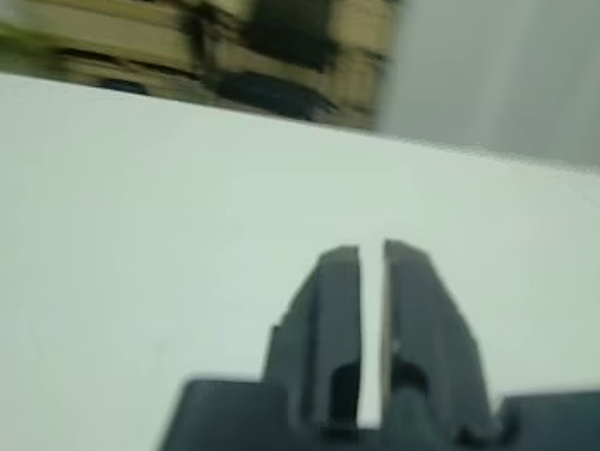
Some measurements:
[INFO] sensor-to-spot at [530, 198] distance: 627 mm
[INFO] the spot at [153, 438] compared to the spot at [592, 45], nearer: the spot at [153, 438]
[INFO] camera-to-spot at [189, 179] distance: 466 mm
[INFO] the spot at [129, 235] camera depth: 356 mm
